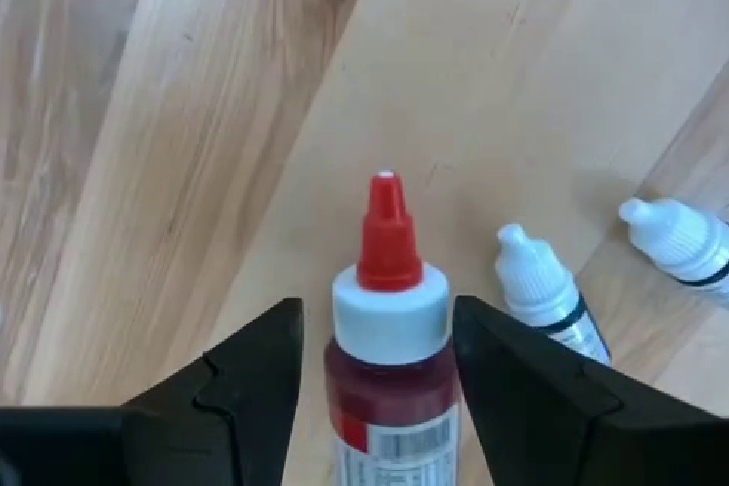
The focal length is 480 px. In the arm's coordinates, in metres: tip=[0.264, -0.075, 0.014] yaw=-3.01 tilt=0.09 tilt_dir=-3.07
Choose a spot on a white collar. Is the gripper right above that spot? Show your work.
White collar: at (391, 319)
Spot straight below the gripper: (382, 320)
Gap right in the picture ≈ 0.001 m
Gap up in the picture ≈ 0.005 m
Picture right, in the arm's axes = (cos(yaw), sin(yaw)) = (cos(-3.01), sin(-3.01)) = (-0.991, -0.131)
Picture up, in the arm's axes = (-sin(yaw), cos(yaw)) = (0.131, -0.991)
Move = gap right × picture right + gap up × picture up = 0.001 × (-0.991, -0.131) + 0.005 × (0.131, -0.991) = (0.000, -0.005) m
New position = tip + move = (0.264, -0.075) + (0.000, -0.005) = (0.264, -0.080) m
Distance to move = √(0.000² + (-0.005)²) = 0.005 m
Lined up (within 0.02 m)? 0.005 < 0.02, so yes
